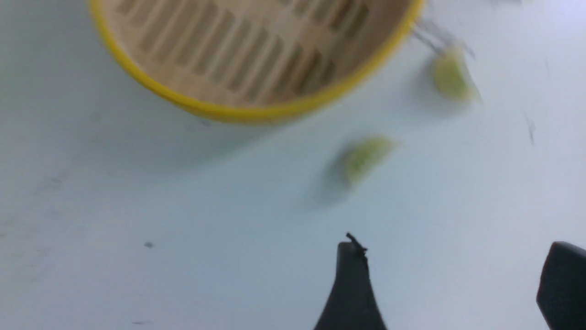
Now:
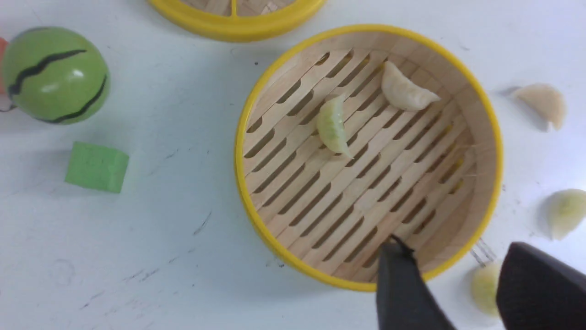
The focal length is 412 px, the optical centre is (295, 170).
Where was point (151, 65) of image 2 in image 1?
out of view
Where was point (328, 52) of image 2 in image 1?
out of view
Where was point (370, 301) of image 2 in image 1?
[322, 137]
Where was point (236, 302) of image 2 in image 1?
[172, 179]
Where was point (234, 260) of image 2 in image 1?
[154, 135]
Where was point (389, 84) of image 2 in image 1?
out of view
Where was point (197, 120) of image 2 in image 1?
out of view
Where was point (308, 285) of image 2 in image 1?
[247, 139]
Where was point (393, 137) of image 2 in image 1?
out of view
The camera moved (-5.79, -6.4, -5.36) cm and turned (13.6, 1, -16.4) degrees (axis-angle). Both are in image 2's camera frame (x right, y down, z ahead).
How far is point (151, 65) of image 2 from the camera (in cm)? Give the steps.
In image 1: out of view, so can't triangulate
Estimated depth ≈ 39.6 cm
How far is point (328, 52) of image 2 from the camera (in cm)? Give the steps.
In image 1: out of view, so can't triangulate
Estimated depth ≈ 37.3 cm
